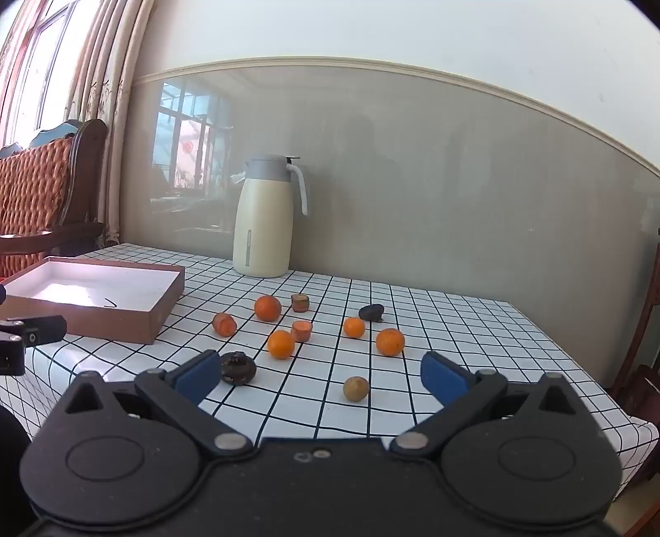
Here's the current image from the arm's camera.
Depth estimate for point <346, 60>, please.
approx. 63.9 cm

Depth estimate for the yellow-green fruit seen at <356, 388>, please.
approx. 29.0 cm

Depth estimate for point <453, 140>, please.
approx. 65.4 cm

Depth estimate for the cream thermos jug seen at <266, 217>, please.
approx. 63.5 cm

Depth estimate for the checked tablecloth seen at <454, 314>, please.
approx. 58.9 cm

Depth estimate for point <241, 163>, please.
approx. 74.9 cm

